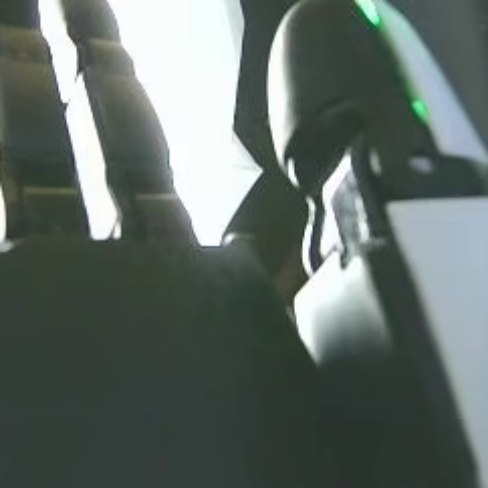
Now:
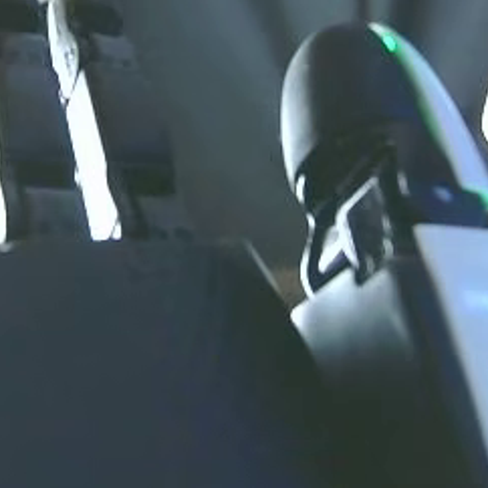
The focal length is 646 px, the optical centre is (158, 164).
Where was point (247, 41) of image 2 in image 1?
[460, 23]
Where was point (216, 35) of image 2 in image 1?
[430, 11]
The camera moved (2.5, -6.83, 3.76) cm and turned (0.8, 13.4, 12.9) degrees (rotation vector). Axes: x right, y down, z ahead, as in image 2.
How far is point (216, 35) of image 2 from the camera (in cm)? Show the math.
Same point in image 1: (430, 11)
Lens distortion: small
Corrected for the turn = (430, 11) rotated by (-0.8, -13.4, -12.9) degrees = (229, -8)
Disparity in y = -8 - 35 = -43 px
Pixels from centre = -8 - 164 = -172 px
Depth = (focal length × move down - pixels from centre × move ahead) / disparity = (646 × (-6.83) - (-172) × 3.76) / (-43) = (-4412.18 - (-646.72)) / (-43) = -3765.46 / (-43) = 87.6 cm
